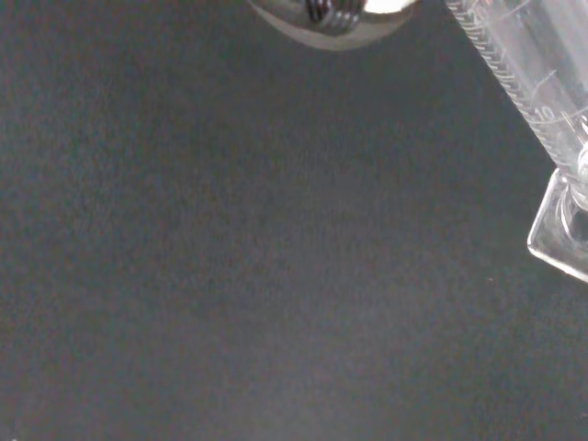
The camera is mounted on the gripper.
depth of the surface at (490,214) About 302 mm.
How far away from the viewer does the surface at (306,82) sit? About 283 mm.
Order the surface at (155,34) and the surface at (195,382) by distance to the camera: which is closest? The surface at (155,34).
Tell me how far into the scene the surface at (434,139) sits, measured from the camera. About 291 mm.
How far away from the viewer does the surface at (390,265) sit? About 309 mm.
